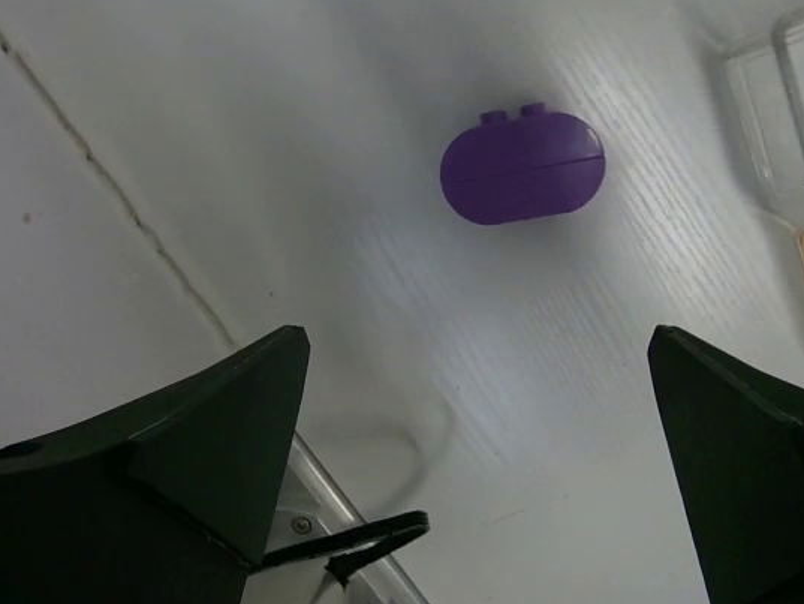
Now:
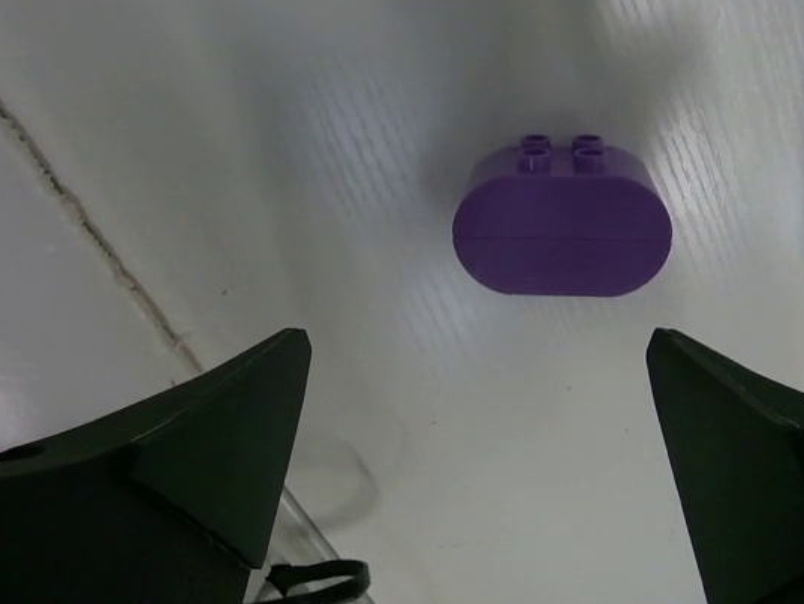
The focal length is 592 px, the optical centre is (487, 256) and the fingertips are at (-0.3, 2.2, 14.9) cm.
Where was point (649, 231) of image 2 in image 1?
[588, 150]
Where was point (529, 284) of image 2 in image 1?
[504, 212]
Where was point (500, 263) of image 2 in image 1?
[480, 198]
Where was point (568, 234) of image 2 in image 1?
[526, 162]
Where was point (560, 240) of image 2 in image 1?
[521, 169]
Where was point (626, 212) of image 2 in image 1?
[568, 137]
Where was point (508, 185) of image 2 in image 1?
[474, 134]
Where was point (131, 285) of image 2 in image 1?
[198, 300]
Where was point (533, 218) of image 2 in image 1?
[497, 155]
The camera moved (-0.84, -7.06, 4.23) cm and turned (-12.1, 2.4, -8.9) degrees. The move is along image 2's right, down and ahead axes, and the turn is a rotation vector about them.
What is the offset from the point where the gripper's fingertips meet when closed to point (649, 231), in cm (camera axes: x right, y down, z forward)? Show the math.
In image 1: (588, 150)
Lens distortion: small
Without the rotation = (588, 150) rotated by (12.1, -2.4, 8.9) degrees = (594, 32)
Shift in y = 32 - 231 = -199 px
Pixels from centre = 32 - 256 = -224 px
Depth = (focal length * move down - pixels from centre * move ahead) / shift = (592 * (-7.06) - (-224) * 4.23) / (-199) = (-4179.52 - (-947.52)) / (-199) = -3232 / (-199) = 16.2 cm
Right of the camera = (x - centre x) * depth / focal length = (649 - 487) * 16.2 / 592 = 4.4 cm
Down from the camera = (y - centre y) * depth / focal length = (231 - 256) * 16.2 / 592 = -0.7 cm
Offset = (right, down, depth) - fingertips = (4.4, -0.7, 16.2) - (-0.3, 2.2, 14.9) = (4.7, -2.9, 1.3) cm
Between the fingers? no
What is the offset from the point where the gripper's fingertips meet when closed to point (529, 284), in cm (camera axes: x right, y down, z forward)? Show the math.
In image 1: (504, 212)
Lens distortion: small
Without the rotation = (504, 212) rotated by (12.1, -2.4, 8.9) degrees = (496, 84)
Shift in y = 84 - 284 = -200 px
Pixels from centre = 84 - 256 = -172 px
Depth = (focal length * move down - pixels from centre * move ahead) / shift = (592 * (-7.06) - (-172) * 4.23) / (-200) = (-4179.52 - (-727.56)) / (-200) = -3451.96 / (-200) = 17.3 cm
Right of the camera = (x - centre x) * depth / focal length = (529 - 487) * 17.3 / 592 = 1.2 cm
Down from the camera = (y - centre y) * depth / focal length = (284 - 256) * 17.3 / 592 = 0.8 cm
Offset = (right, down, depth) - fingertips = (1.2, 0.8, 17.3) - (-0.3, 2.2, 14.9) = (1.5, -1.4, 2.4) cm
Between the fingers? no
